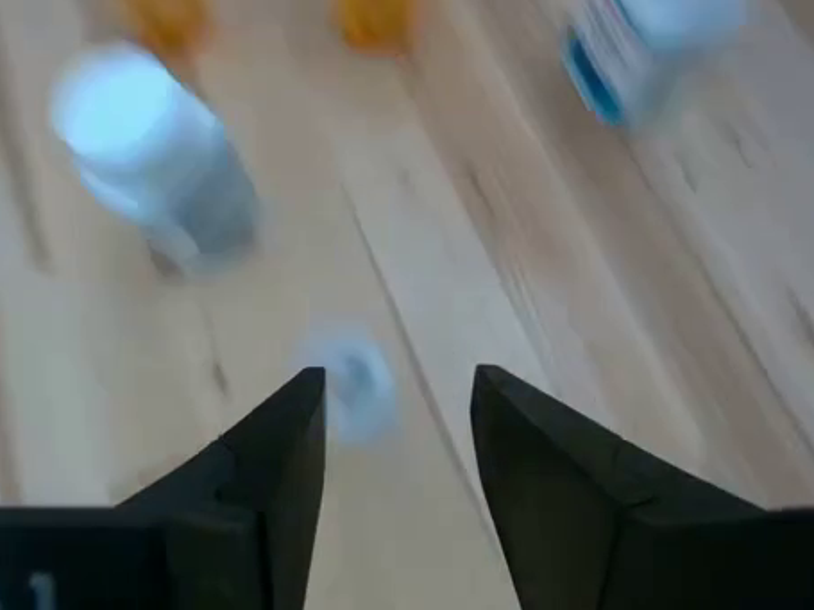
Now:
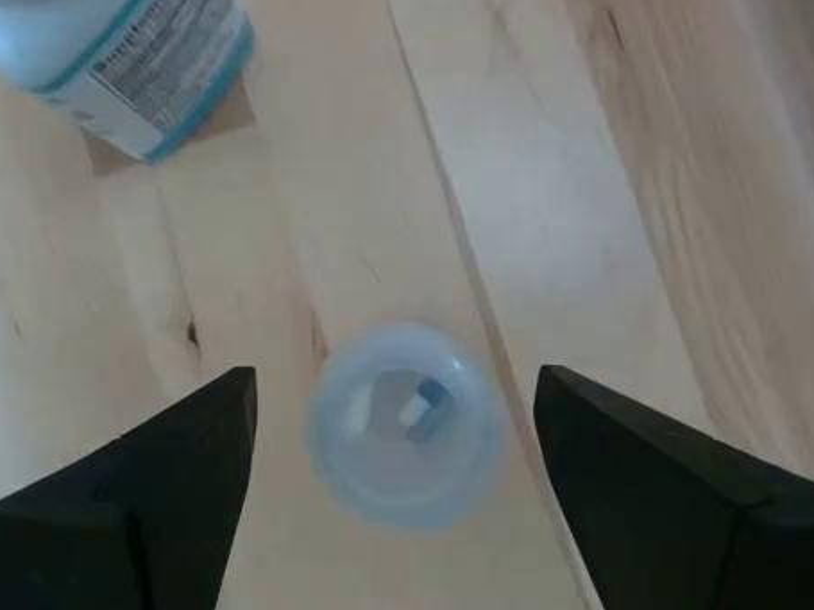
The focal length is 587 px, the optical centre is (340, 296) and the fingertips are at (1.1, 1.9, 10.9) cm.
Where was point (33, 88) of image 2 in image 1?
[143, 222]
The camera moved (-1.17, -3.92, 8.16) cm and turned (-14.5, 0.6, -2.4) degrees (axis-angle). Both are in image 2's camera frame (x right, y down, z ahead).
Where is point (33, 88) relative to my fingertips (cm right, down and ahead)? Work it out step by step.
Same point in image 1: (143, 222)
Lens distortion: small
Corrected for the turn = (143, 222) rotated by (14.5, -0.6, 2.4) degrees = (129, 53)
Parallax in x = 129 − 33 = 96 px
Pixels from centre = 129 − 340 = -211 px
Depth = (focal length × move right − pixels from centre × move ahead) / parallax = (587 × (-1.17) − (-211) × 8.16) / 96 = (-686.79 − (-1721.76)) / 96 = 1034.97 / 96 = 10.8 cm
Right of the camera = (x − centre x) × depth / focal length = (33 − 340) × 10.8 / 587 = -5.6 cm
Down from the camera = (y − centre y) × depth / focal length = (88 − 296) × 10.8 / 587 = -3.8 cm
From the fingertips = (right, down, depth) − fingertips = (-5.6, -3.8, 10.8) − (1.1, 1.9, 10.9) = (-6.7, -5.7, -0.1) cm
Between the fingers? no
